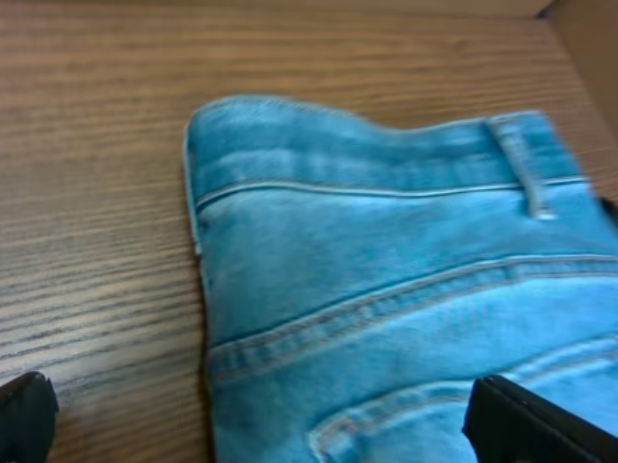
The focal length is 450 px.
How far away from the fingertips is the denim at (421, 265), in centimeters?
8.4 cm, roughly.
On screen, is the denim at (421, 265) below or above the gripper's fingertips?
The denim at (421, 265) appears above the gripper's fingertips in the image.
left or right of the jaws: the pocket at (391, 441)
Looks like right.
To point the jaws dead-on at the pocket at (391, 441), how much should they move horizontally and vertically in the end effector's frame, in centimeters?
The gripper should go 4.1 cm to the right and 4.6 cm down.
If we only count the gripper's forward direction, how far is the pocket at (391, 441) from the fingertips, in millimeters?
About 28 mm.
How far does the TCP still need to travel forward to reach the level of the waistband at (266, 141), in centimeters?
I'd say 7.7 cm.
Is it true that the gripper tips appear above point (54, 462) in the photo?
Yes.
